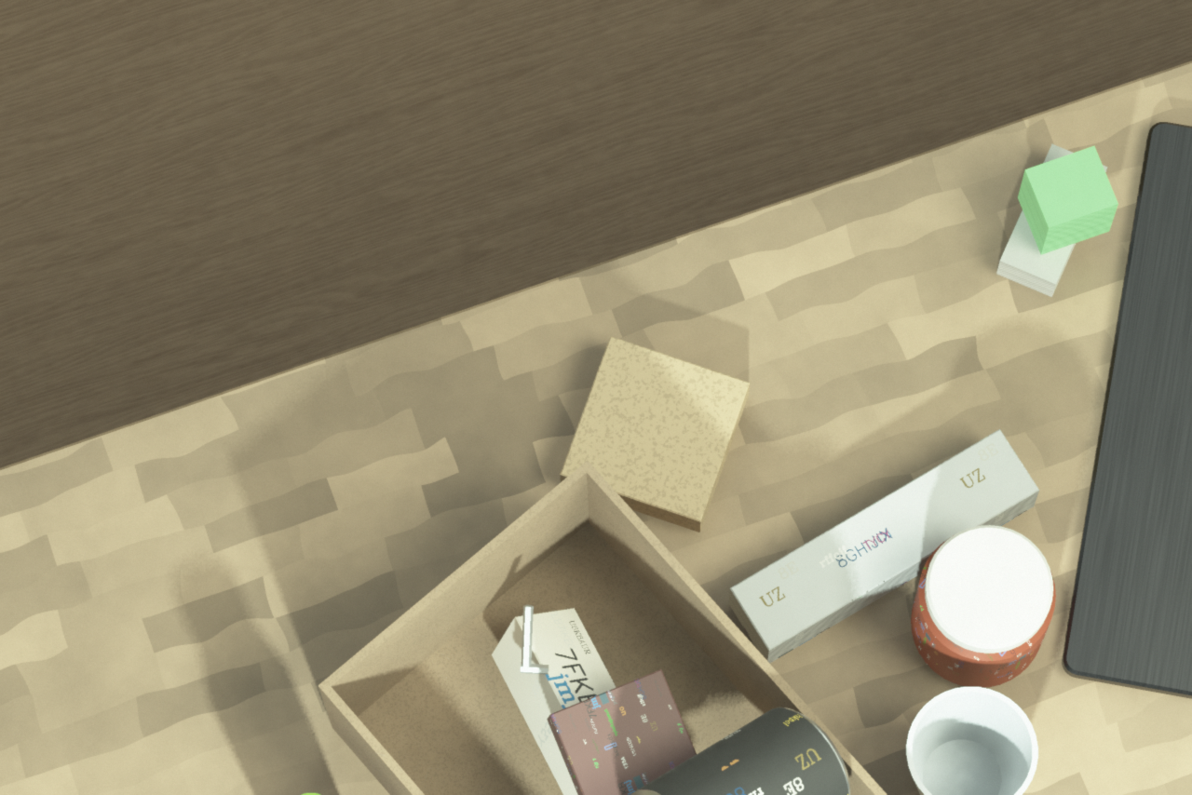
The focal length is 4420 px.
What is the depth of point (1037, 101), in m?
3.679
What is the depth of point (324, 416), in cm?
264.9
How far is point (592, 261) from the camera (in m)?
3.645
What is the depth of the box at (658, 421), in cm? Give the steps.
True size ≈ 9.4 cm
Edges: (629, 505), (680, 360)
Apparent size = √((680 − 629)² + (505 − 360)²) = 154 px
Distance from the camera = focal length × true size / apparent size = 4420 × 9.4 / 154 = 269.8 cm
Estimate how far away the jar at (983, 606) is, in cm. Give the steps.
True size ≈ 7.8 cm
Edges: (917, 587), (1049, 625)
Apparent size = √((1049 − 917)² + (625 − 587)²) = 137 px
Distance from the camera = focal length × true size / apparent size = 4420 × 7.8 / 137 = 251.6 cm
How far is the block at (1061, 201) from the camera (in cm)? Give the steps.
True size ≈ 5.5 cm
Edges: (1025, 214), (1110, 185)
Apparent size = √((1110 − 1025)² + (214 − 185)²) = 90 px
Distance from the camera = focal length × true size / apparent size = 4420 × 5.5 / 90 = 270.1 cm
